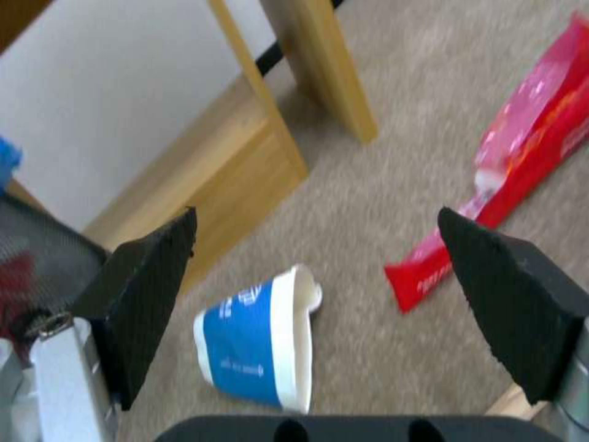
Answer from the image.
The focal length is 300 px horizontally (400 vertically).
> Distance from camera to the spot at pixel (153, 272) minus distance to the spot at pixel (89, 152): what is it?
-87.8 centimeters
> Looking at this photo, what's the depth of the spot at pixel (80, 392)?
6.0 centimeters
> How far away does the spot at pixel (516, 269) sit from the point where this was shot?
8.3 centimeters
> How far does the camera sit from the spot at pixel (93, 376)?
6.8 centimeters
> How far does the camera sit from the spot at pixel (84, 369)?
6.4 centimeters
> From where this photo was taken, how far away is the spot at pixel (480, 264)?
9.8 centimeters
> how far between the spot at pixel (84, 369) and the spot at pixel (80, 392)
0.5 centimeters
